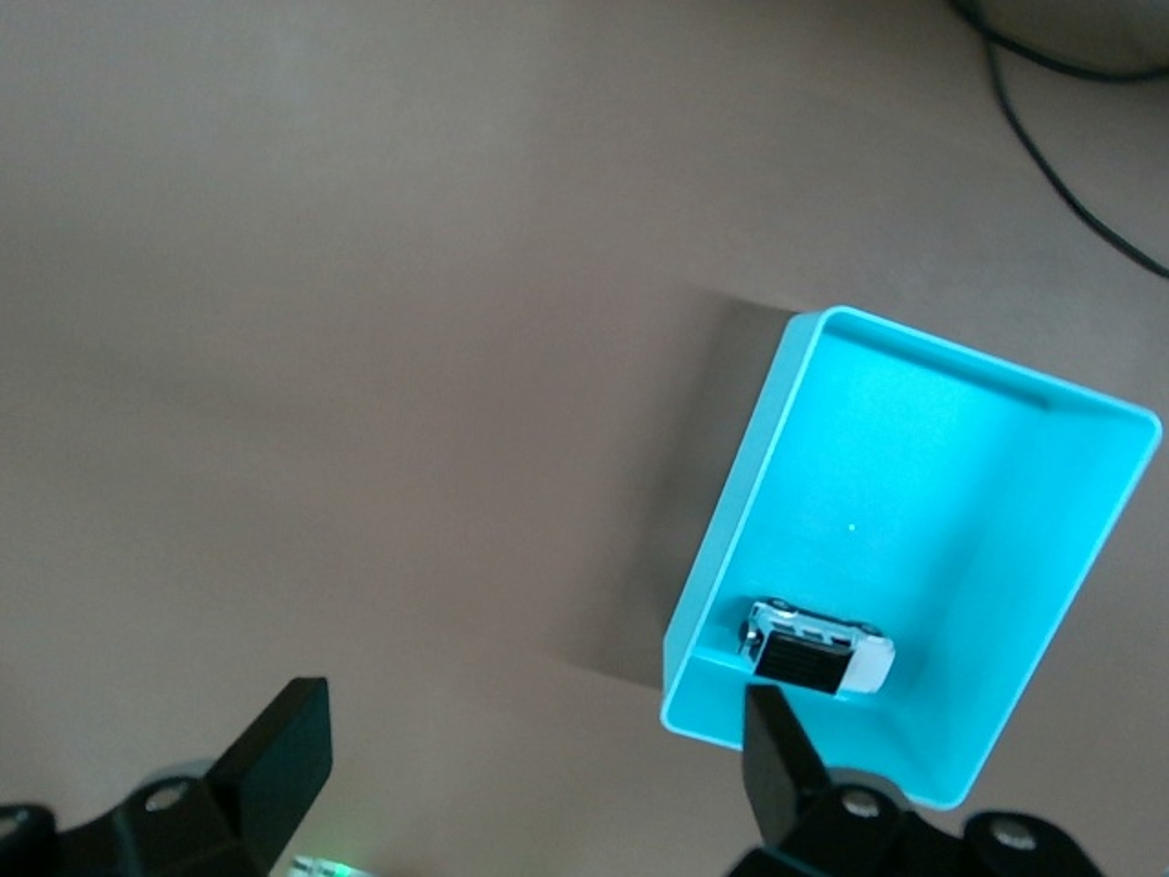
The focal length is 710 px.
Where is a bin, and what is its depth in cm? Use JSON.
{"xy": [950, 475], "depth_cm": 56.7}
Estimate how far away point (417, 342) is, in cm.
54.4
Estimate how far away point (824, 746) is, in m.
0.55
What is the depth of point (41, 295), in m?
0.54
